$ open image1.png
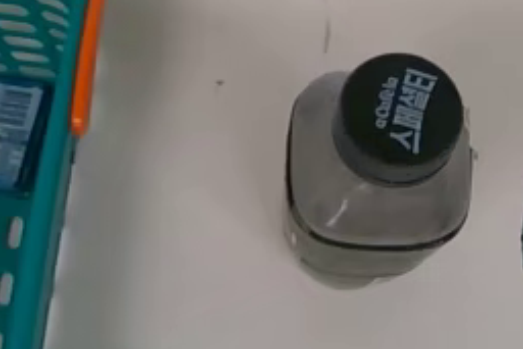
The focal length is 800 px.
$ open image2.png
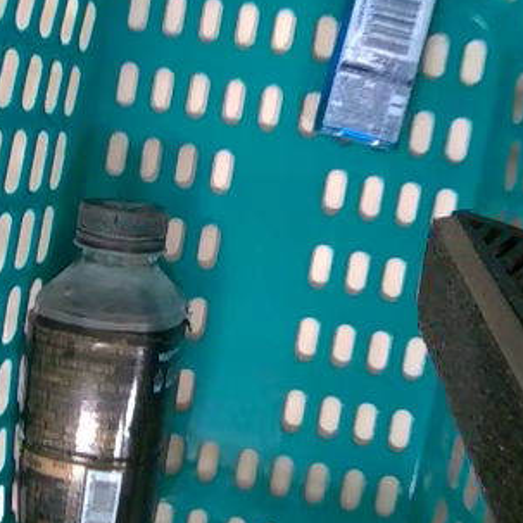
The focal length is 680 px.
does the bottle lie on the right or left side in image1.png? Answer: right
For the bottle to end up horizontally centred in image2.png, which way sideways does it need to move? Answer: right
